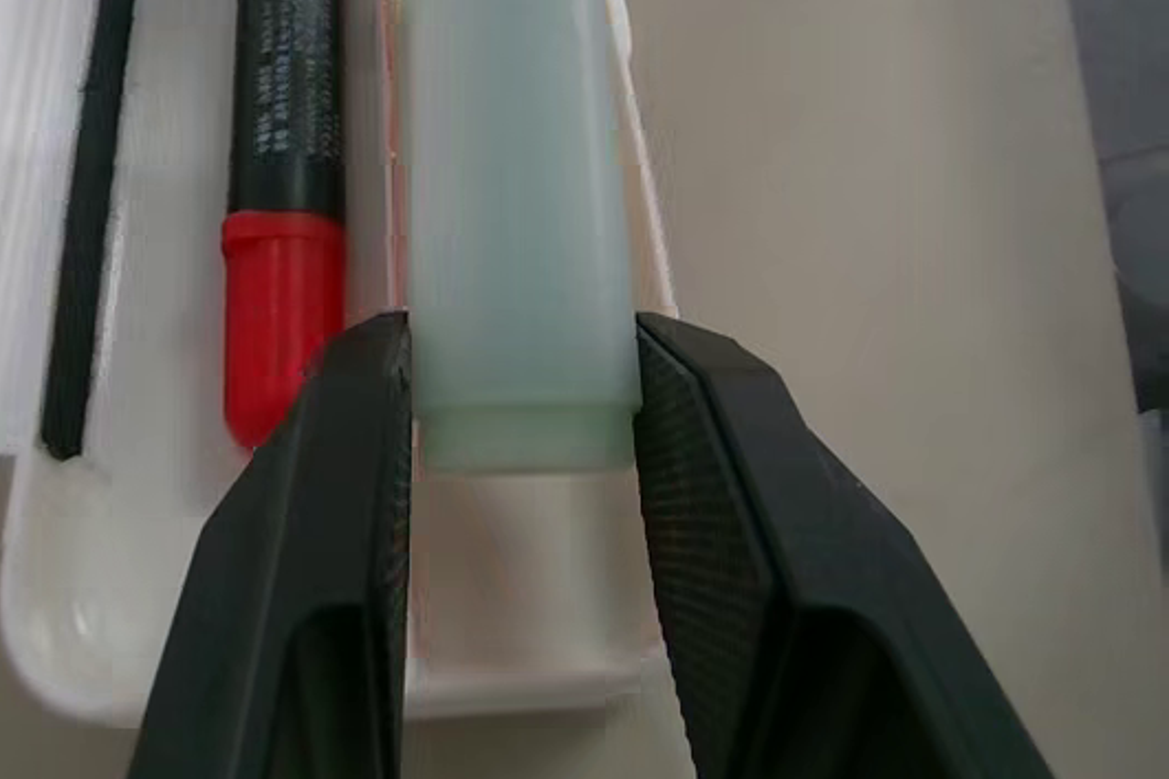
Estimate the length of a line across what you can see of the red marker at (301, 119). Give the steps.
True size ≈ 1.6 cm
Edge pixels: (234, 119), (342, 119)
Apparent size = 342 - 234 = 108 px
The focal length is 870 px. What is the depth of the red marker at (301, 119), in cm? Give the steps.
Distance from the camera = focal length · true size / apparent size = 870 · 1.6 / 108 = 12.9 cm
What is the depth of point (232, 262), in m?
0.124
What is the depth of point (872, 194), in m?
0.143
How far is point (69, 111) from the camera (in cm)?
12.4
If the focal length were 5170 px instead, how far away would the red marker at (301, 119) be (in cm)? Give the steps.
Distance from the camera = focal length · true size / apparent size = 5170 · 1.6 / 108 = 76.6 cm
